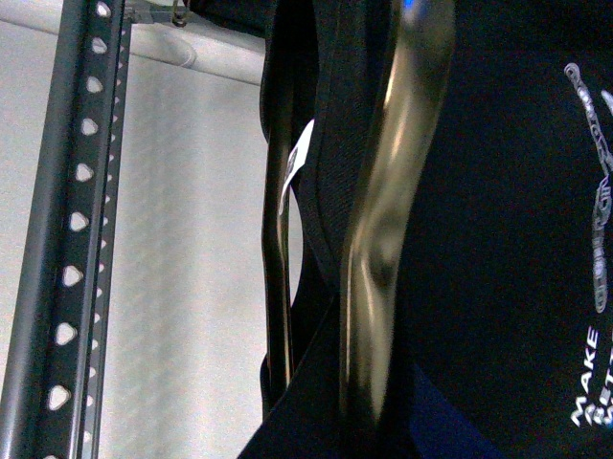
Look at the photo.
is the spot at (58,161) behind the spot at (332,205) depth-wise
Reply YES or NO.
YES.
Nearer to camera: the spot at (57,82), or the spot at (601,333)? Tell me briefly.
the spot at (601,333)
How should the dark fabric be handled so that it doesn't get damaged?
Grip it gently, without tugging.
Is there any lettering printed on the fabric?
Yes, there is.
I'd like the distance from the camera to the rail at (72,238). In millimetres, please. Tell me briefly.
About 369 mm from the camera.
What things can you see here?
There is dark fabric with white print, brass-coloured metal strips, a dark strip with a row of holes, a pale tube and a pale wall.
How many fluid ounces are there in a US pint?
There are 16 US fluid ounces in a US pint.
